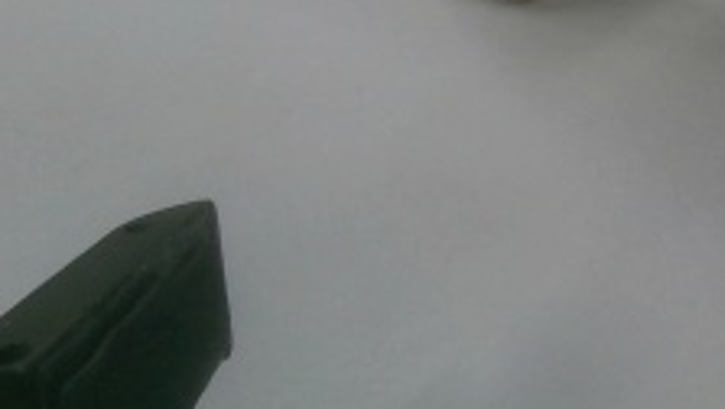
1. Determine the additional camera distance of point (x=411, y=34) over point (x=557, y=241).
6.5 cm
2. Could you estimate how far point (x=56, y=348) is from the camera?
6.7 cm
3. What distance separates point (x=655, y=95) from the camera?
21.3 cm
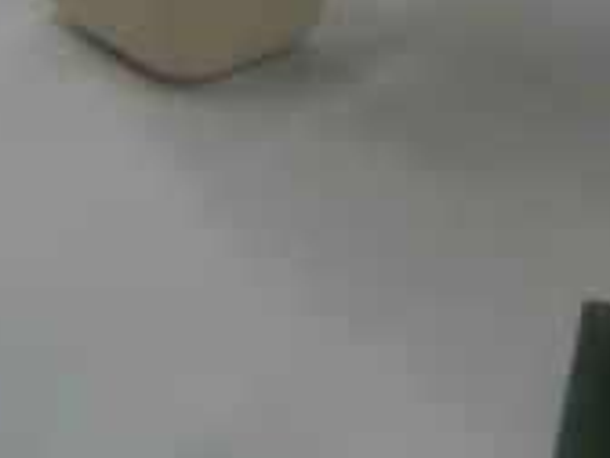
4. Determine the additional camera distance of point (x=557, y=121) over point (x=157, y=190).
8.3 cm
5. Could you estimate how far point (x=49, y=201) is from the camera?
20.3 cm
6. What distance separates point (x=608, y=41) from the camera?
36.7 cm
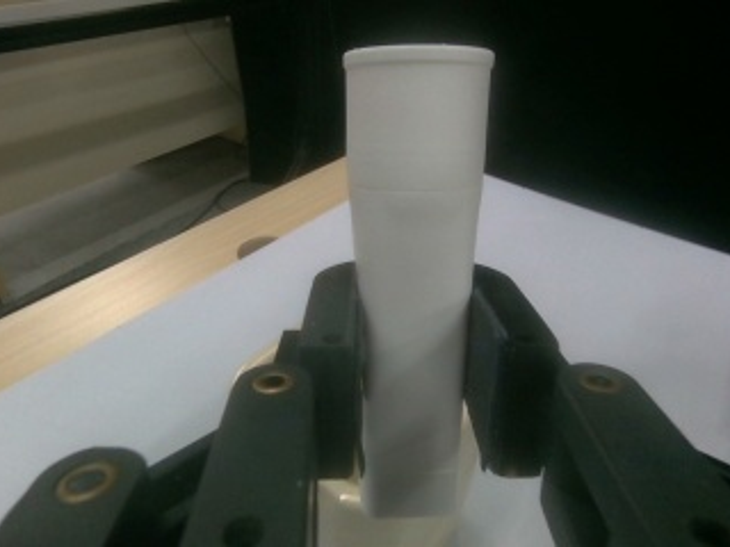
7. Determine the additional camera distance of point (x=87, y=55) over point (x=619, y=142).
71.6 cm
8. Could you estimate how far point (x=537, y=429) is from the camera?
7.8 cm
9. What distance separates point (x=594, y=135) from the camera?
62.1 cm
